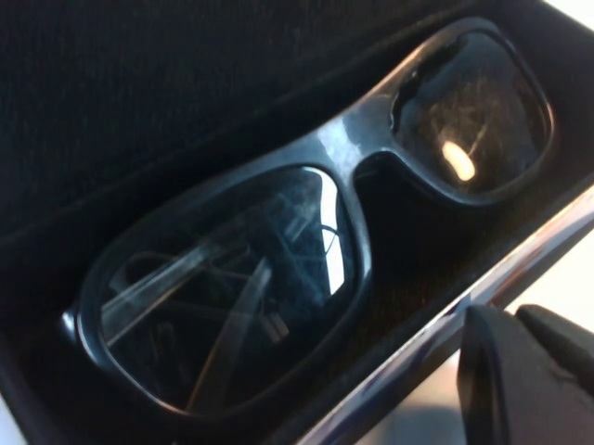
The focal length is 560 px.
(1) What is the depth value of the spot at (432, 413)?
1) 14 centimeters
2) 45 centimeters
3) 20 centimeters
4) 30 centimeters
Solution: 1)
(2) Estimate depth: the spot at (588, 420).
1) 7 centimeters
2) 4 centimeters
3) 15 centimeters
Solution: 1)
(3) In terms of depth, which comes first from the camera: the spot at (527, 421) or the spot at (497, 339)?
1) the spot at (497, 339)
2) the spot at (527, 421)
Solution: 2)
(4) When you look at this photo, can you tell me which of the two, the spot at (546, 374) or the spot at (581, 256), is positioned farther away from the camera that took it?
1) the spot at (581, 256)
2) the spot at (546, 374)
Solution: 1)
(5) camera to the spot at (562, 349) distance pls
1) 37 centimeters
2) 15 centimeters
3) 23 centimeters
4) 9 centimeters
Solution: 4)
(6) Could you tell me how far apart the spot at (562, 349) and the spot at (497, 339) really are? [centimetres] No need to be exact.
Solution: 1 centimeter.
